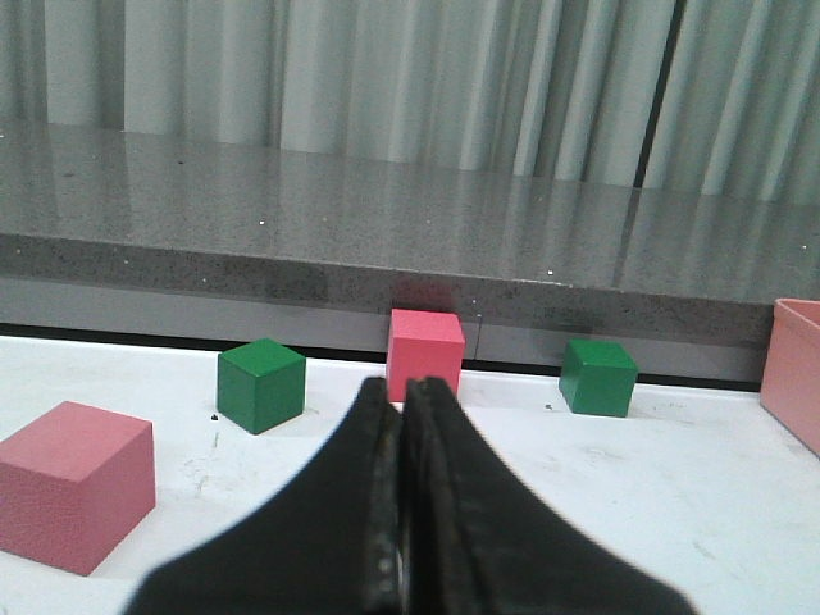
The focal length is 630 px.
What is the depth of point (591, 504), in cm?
42.7
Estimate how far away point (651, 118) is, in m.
1.182
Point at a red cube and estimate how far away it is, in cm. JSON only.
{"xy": [78, 487], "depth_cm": 30.7}
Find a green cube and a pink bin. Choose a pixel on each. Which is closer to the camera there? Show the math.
Green cube: at (260, 374), depth ≈ 44.7 cm
Pink bin: at (789, 391), depth ≈ 54.9 cm
Depths: 44.7 < 54.9
Closer: green cube
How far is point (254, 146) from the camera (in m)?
1.123
